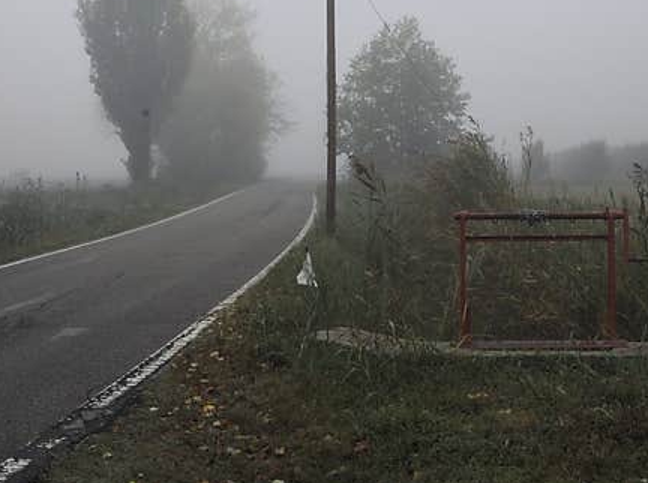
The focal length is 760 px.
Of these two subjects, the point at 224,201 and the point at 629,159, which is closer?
the point at 224,201

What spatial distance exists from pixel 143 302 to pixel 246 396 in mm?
3724

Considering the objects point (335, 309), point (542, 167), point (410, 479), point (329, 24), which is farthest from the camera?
point (542, 167)

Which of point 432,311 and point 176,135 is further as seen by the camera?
point 176,135

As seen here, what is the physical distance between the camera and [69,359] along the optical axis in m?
6.58

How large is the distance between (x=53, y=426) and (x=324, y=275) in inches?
171

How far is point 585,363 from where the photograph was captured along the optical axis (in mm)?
5748

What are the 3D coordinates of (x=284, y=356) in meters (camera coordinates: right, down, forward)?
(-0.32, 0.92, 6.25)

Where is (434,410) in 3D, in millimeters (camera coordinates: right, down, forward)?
(734, 1121, 5171)

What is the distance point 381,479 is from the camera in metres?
4.31

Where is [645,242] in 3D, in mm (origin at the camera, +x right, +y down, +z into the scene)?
(2966, 1, 7090)

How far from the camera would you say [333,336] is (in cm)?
647

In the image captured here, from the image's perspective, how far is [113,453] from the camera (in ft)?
15.2

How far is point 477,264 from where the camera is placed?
8847 mm

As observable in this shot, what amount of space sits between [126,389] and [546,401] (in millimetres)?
3017

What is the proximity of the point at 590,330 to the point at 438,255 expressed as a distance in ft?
12.9

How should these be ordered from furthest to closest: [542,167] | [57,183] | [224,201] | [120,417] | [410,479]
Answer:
[542,167] > [224,201] > [57,183] > [120,417] > [410,479]

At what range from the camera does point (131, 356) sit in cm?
667

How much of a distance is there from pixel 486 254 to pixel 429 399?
408 cm

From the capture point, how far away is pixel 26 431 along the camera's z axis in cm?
491

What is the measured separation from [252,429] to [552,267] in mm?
4184

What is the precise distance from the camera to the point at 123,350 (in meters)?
6.88

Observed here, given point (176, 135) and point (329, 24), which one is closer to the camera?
point (329, 24)
